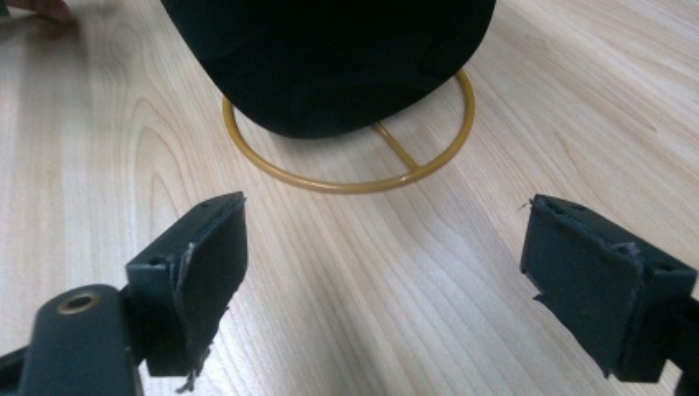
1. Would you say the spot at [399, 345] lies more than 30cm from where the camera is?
No.
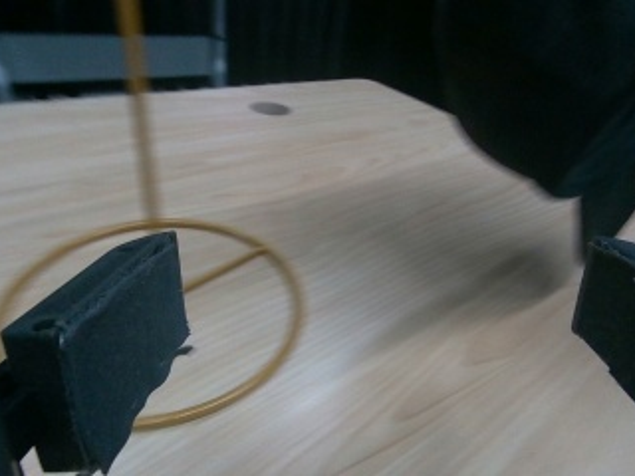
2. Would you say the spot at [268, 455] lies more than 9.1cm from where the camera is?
Yes.
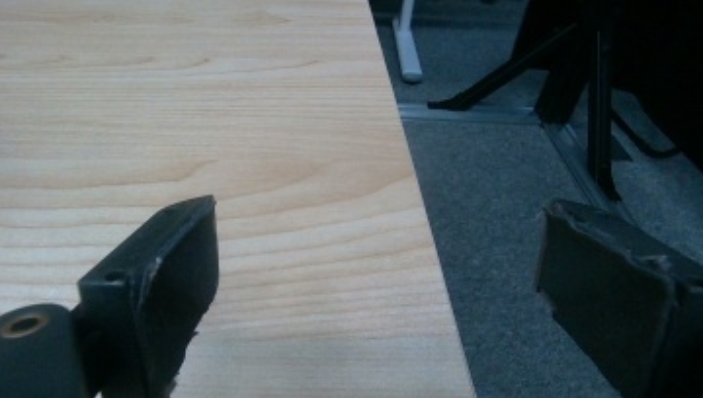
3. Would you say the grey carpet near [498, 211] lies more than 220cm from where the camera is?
No.
